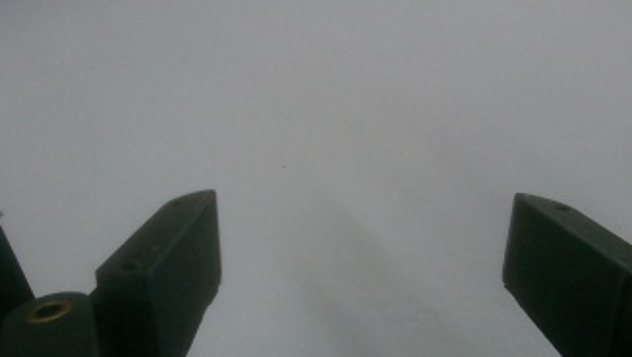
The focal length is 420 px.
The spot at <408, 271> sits 0.188m from the camera.
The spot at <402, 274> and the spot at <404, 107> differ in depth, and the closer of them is the spot at <402, 274>.
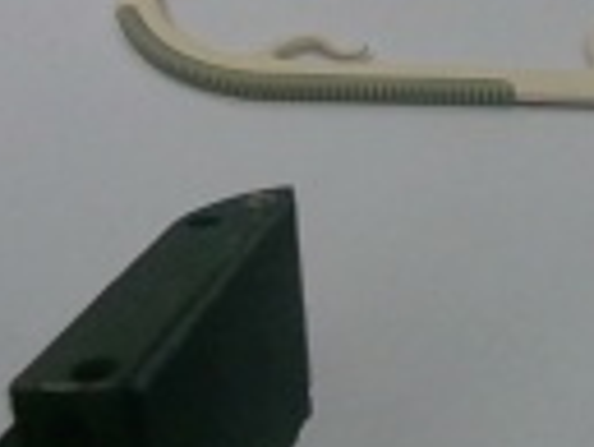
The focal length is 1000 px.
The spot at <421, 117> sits 0.260m from the camera.
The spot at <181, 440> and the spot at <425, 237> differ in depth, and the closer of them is the spot at <181, 440>.
